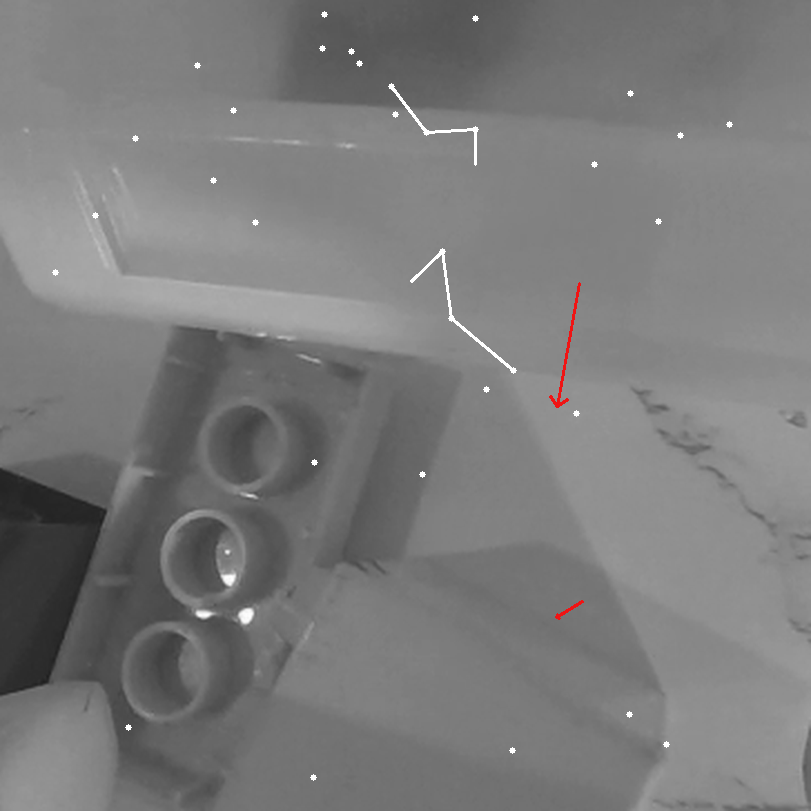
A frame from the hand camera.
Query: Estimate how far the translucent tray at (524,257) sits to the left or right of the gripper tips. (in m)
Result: Taken left-right from the claw, the translucent tray at (524,257) is located 0.006 meters to the right.
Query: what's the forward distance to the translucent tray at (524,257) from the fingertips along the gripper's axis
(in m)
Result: The gripper's remaining advance to be level with the translucent tray at (524,257) is 0.014 meters.
